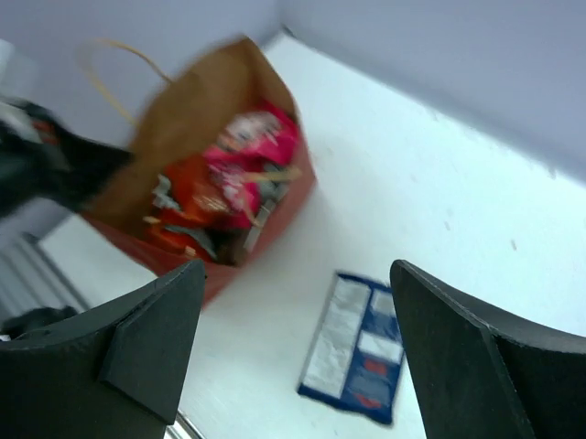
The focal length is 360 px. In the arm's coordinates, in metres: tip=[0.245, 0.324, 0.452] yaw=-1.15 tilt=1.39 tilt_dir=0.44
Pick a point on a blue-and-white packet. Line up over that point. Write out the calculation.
Blue-and-white packet: at (357, 351)
Spot straight below the gripper: (329, 382)
Gap right in the picture ≈ 0.043 m
Gap up in the picture ≈ 0.040 m
Picture right, in the arm's axes = (cos(yaw), sin(yaw)) = (cos(-1.15), sin(-1.15)) = (0.408, -0.913)
Picture up, in the arm's axes = (-sin(yaw), cos(yaw)) = (0.913, 0.408)
Move = gap right × picture right + gap up × picture up = 0.043 × (0.408, -0.913) + 0.040 × (0.913, 0.408) = (0.054, -0.023) m
New position = tip + move = (0.245, 0.324) + (0.054, -0.023) = (0.299, 0.301) m
Distance to move = √(0.054² + (-0.023)²) = 0.059 m
Lined up already (within 0.02 m)? 0.059 ≥ 0.02, so no
